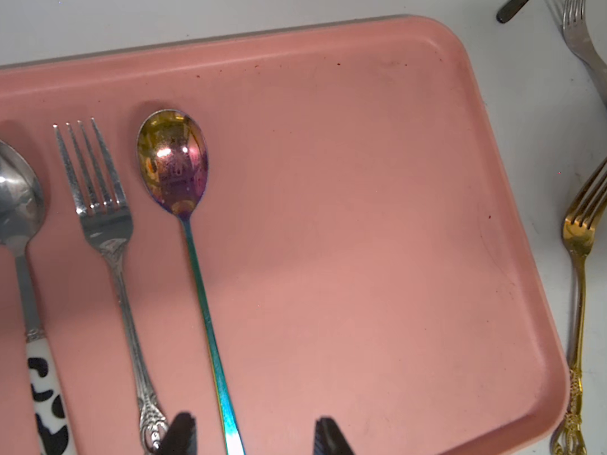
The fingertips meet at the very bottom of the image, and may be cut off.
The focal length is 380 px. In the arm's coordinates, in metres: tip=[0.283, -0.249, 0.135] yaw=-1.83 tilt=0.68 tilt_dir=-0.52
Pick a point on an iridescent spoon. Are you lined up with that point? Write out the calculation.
Iridescent spoon: at (173, 162)
Spot straight below the gripper: (215, 355)
Error right in the image ≈ -0.026 m
Error up in the image ≈ 0.097 m
Image right, in the arm's axes = (cos(yaw), sin(yaw)) = (cos(-1.83), sin(-1.83)) = (-0.256, -0.967)
Image up, in the arm's axes = (-sin(yaw), cos(yaw)) = (0.967, -0.256)
Move = error right × image right + error up × image up = -0.026 × (-0.256, -0.967) + 0.097 × (0.967, -0.256) = (0.100, 0.000) m
Goal = tip + move = (0.283, -0.249) + (0.100, 0.000) = (0.383, -0.249) m
Distance to move = √(0.100² + 0.000²) = 0.100 m
Lined up (within 0.02 m)? 0.100 ≥ 0.02, so no
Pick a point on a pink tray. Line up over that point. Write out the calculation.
Pink tray: at (367, 238)
Spot straight below the gripper: (215, 355)
Error right in the image ≈ 0.098 m
Error up in the image ≈ 0.064 m
Image right, in the arm's axes = (cos(yaw), sin(yaw)) = (cos(-1.83), sin(-1.83)) = (-0.256, -0.967)
Image up, in the arm's axes = (-sin(yaw), cos(yaw)) = (0.967, -0.256)
Move = error right × image right + error up × image up = 0.098 × (-0.256, -0.967) + 0.064 × (0.967, -0.256) = (0.037, -0.111) m
Goal = tip + move = (0.283, -0.249) + (0.037, -0.111) = (0.320, -0.360) m
Distance to move = √(0.037² + (-0.111)²) = 0.117 m
Lined up to begin with (within 0.02 m)? 0.117 ≥ 0.02, so no
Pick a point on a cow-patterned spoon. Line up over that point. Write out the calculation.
Cow-patterned spoon: at (1, 192)
Spot straight below the gripper: (215, 355)
Error right in the image ≈ -0.110 m
Error up in the image ≈ 0.079 m
Image right, in the arm's axes = (cos(yaw), sin(yaw)) = (cos(-1.83), sin(-1.83)) = (-0.256, -0.967)
Image up, in the arm's axes = (-sin(yaw), cos(yaw)) = (0.967, -0.256)
Move = error right × image right + error up × image up = -0.110 × (-0.256, -0.967) + 0.079 × (0.967, -0.256) = (0.105, 0.086) m
Goal = tip + move = (0.283, -0.249) + (0.105, 0.086) = (0.388, -0.163) m
Distance to move = √(0.105² + 0.086²) = 0.136 m
Lined up to begin with (within 0.02 m)? 0.136 ≥ 0.02, so no
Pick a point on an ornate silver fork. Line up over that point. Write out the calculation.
Ornate silver fork: at (100, 203)
Spot straight below the gripper: (215, 355)
Error right in the image ≈ -0.065 m
Error up in the image ≈ 0.079 m
Image right, in the arm's axes = (cos(yaw), sin(yaw)) = (cos(-1.83), sin(-1.83)) = (-0.256, -0.967)
Image up, in the arm's axes = (-sin(yaw), cos(yaw)) = (0.967, -0.256)
Move = error right × image right + error up × image up = -0.065 × (-0.256, -0.967) + 0.079 × (0.967, -0.256) = (0.093, 0.043) m
Goal = tip + move = (0.283, -0.249) + (0.093, 0.043) = (0.376, -0.206) m
Distance to move = √(0.093² + 0.043²) = 0.102 m
Lined up to begin with (within 0.02 m)? 0.102 ≥ 0.02, so no
